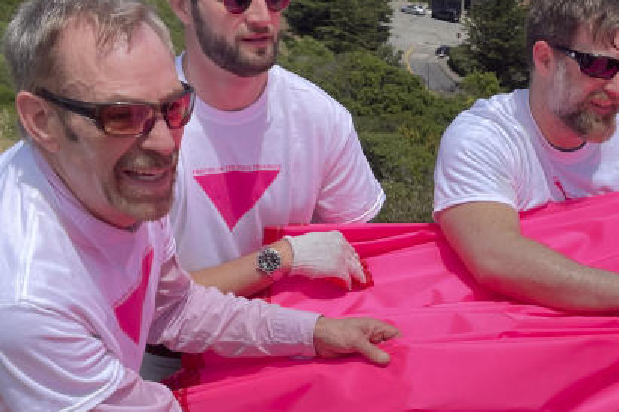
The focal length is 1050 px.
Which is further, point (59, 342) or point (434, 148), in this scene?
point (434, 148)

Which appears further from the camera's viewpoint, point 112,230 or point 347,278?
point 347,278

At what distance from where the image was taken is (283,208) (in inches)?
139

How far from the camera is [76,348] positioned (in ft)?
7.43

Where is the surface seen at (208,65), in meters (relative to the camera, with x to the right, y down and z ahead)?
(-0.31, -0.44, 3.44)

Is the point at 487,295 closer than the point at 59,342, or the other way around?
the point at 59,342

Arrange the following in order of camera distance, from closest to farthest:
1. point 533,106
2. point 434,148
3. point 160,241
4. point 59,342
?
point 59,342 < point 160,241 < point 533,106 < point 434,148

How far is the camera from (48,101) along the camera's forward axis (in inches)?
92.2

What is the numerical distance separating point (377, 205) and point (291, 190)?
0.36 metres

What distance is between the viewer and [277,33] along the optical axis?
354cm

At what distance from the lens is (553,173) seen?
3.42m

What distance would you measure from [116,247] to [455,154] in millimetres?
1208

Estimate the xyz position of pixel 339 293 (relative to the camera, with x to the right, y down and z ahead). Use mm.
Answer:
(94, 273, 3263)

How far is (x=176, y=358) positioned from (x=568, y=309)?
4.38ft

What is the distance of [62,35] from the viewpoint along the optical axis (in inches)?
90.7

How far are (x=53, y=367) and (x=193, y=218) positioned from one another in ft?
4.04

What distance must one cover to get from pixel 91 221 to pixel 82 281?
15cm

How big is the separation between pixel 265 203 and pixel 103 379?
1305mm

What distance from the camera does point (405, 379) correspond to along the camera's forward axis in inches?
106

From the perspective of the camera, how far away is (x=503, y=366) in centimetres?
263

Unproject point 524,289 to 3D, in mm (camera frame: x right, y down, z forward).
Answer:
(606, 233, 2909)

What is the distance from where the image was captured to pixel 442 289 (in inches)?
125

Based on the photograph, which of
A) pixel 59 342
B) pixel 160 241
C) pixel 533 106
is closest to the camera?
pixel 59 342
